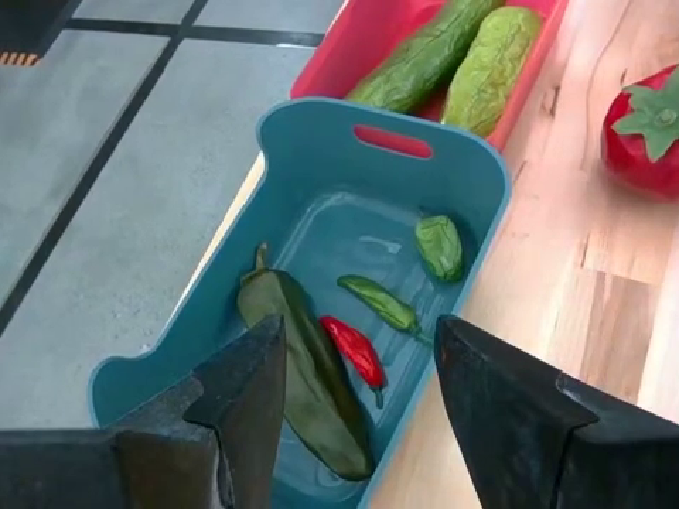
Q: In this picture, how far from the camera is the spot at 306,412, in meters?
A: That's 0.228 m.
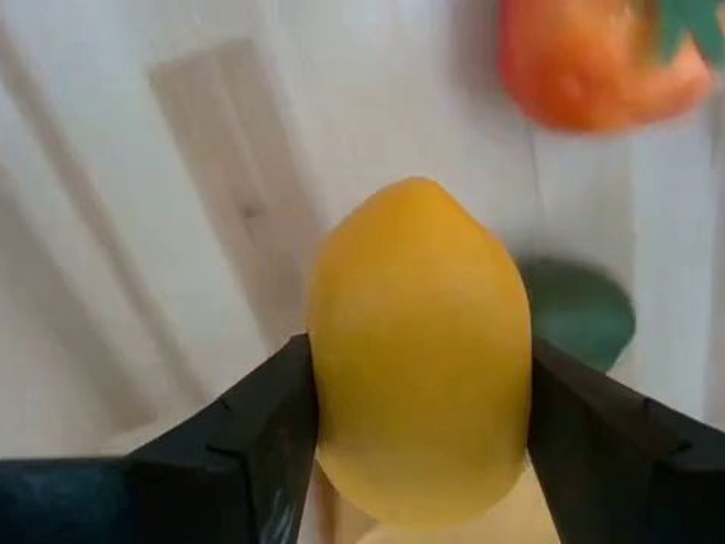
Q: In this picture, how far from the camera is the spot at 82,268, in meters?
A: That's 0.188 m.
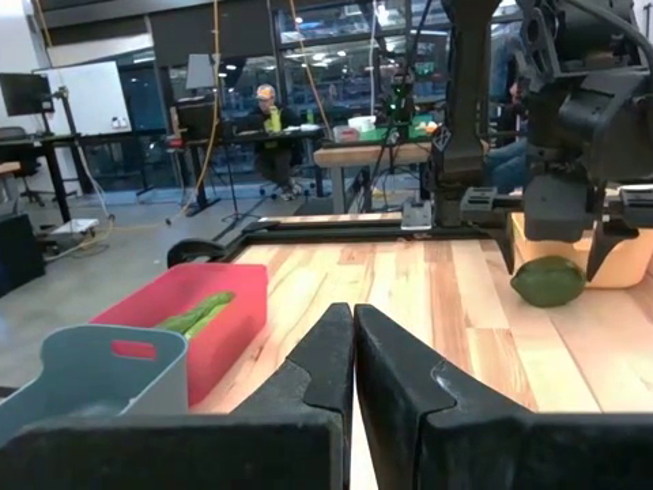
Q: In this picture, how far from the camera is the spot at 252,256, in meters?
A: That's 0.751 m.
